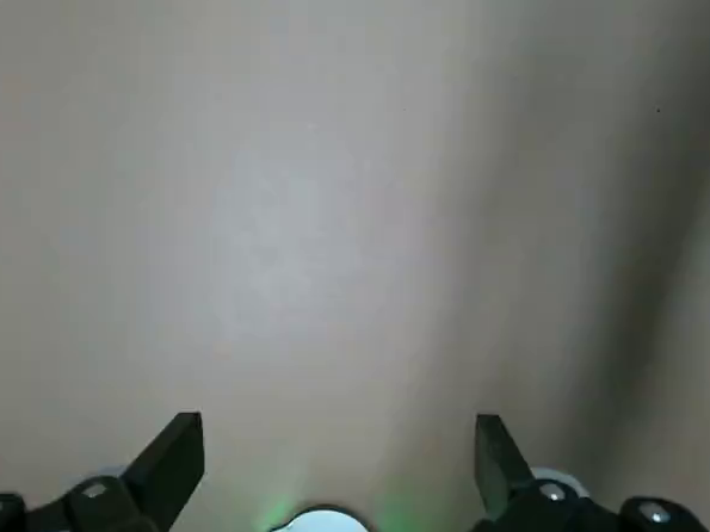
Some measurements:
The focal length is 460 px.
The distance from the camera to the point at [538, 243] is 58 cm.
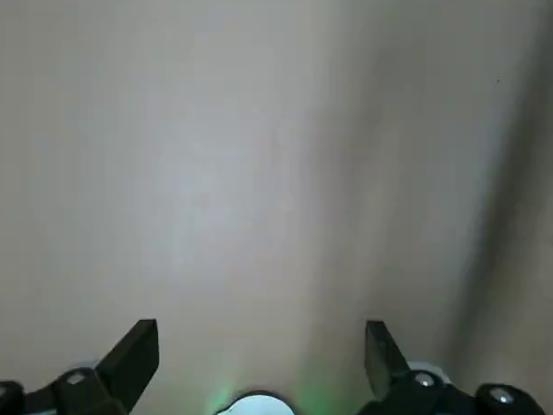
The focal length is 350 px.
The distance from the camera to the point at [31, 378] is 68 cm.
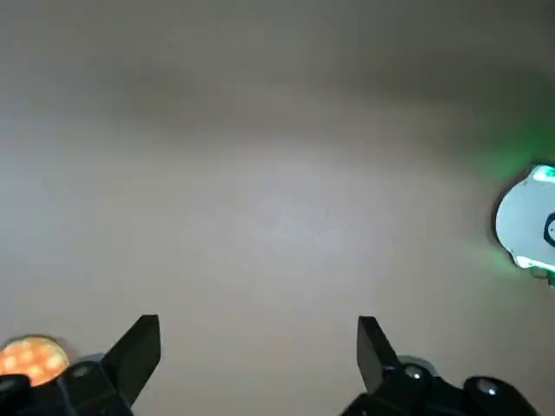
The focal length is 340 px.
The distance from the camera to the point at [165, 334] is 54 cm.
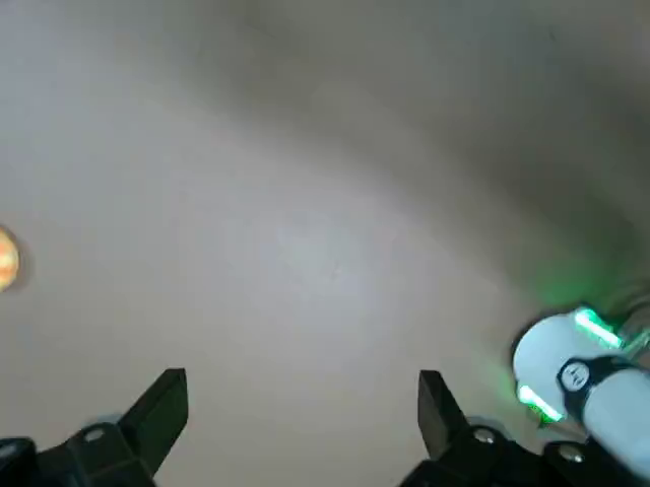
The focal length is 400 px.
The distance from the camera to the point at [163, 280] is 55 cm.
